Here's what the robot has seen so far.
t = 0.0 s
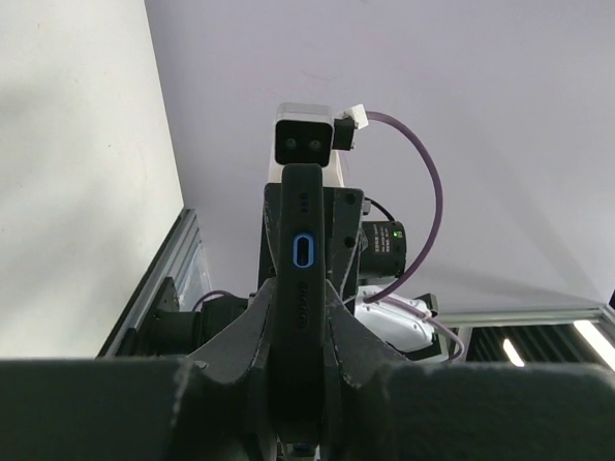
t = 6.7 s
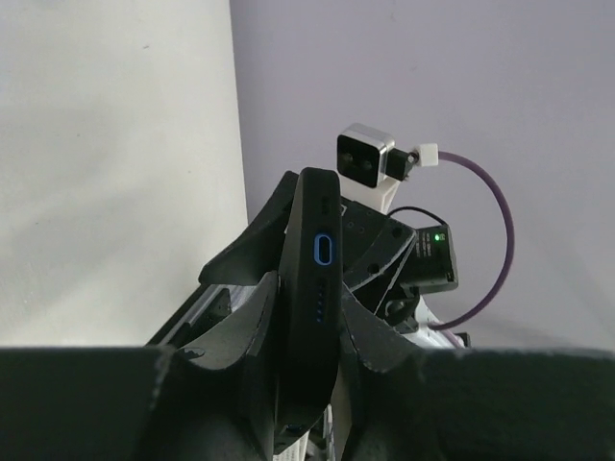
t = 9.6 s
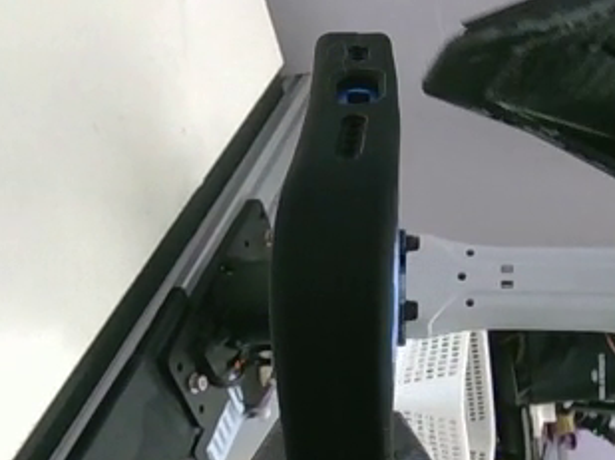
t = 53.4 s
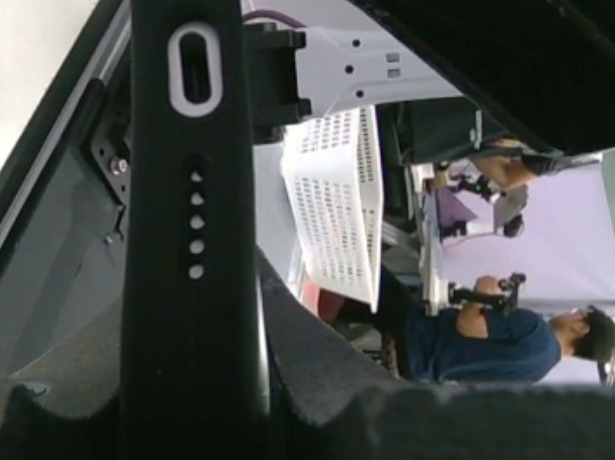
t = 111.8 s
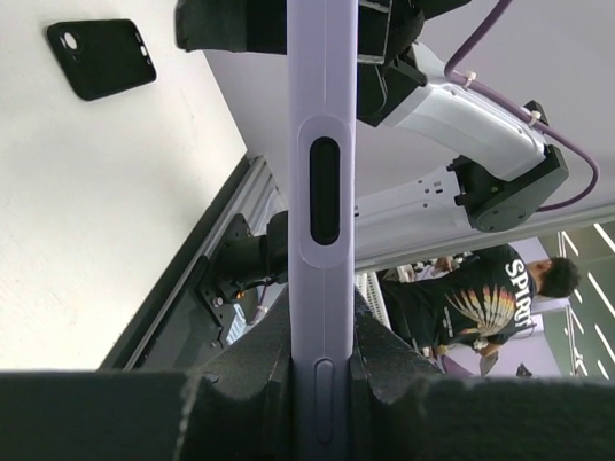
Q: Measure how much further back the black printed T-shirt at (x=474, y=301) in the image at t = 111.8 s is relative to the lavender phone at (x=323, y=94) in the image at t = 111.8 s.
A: ~190.4 centimetres.
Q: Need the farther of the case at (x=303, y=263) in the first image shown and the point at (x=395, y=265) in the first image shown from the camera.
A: The point at (x=395, y=265) in the first image shown.
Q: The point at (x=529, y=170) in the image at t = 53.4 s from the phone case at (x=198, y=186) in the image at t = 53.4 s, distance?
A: ~240.4 centimetres.
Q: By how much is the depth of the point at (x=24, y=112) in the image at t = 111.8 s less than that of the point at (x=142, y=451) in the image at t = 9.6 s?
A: 8.5 centimetres.
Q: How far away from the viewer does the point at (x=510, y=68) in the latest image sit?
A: ~72.7 centimetres.
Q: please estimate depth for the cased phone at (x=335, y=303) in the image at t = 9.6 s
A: ~7.7 centimetres.
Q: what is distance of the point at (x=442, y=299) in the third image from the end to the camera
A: ~50.3 centimetres.
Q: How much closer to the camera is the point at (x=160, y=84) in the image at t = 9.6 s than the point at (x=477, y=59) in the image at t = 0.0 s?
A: 12.6 centimetres.
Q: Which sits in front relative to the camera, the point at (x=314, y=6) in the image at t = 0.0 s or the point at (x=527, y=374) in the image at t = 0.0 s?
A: The point at (x=527, y=374) in the image at t = 0.0 s.
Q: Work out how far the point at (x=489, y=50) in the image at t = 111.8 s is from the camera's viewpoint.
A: ~71.7 centimetres.
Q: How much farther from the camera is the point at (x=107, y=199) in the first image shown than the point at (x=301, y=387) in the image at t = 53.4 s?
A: 39.0 centimetres.
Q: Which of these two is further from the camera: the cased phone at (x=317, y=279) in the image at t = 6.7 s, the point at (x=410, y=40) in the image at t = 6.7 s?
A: The point at (x=410, y=40) in the image at t = 6.7 s.
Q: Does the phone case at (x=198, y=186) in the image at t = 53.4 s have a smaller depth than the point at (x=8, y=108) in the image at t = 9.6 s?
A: Yes.
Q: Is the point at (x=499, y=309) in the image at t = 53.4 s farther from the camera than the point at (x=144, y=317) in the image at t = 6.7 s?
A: Yes.
